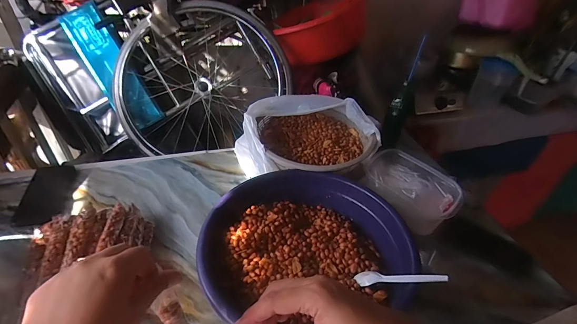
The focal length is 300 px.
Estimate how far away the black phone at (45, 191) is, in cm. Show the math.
Edge pixels: (63, 164), (33, 225)
Real size across the line of sight: about 14.8 cm
Size in pixels = sqrt((63 - 33)^2 + (225 - 164)^2) = 68 px
Depth = focal length * real size / size in pixels = 300 * 14.8 / 68 = 65.3 cm
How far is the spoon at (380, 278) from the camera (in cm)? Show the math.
Edge pixels: (353, 279), (448, 279)
Real size across the line of sight: about 14.2 cm
Size in pixels = 448 - 353 = 95 px
Depth = focal length * real size / size in pixels = 300 * 14.2 / 95 = 44.8 cm
